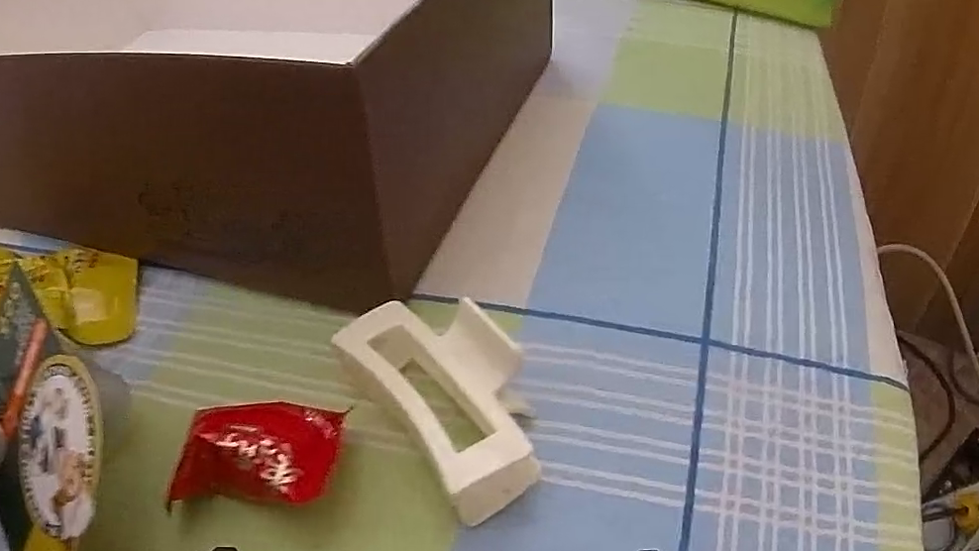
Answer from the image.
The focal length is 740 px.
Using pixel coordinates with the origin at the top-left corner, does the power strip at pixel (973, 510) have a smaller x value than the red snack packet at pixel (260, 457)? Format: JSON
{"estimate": "no"}
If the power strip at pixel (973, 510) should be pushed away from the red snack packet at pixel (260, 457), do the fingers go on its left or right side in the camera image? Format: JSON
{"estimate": "left"}
